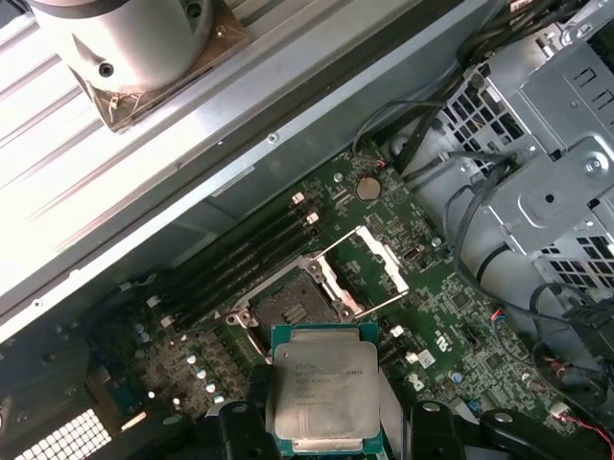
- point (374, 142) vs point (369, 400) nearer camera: point (369, 400)
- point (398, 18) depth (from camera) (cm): 18.5
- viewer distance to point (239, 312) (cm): 32.1
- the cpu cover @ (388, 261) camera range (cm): 32.4
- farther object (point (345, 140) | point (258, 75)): point (258, 75)
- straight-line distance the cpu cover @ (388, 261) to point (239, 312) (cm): 13.3
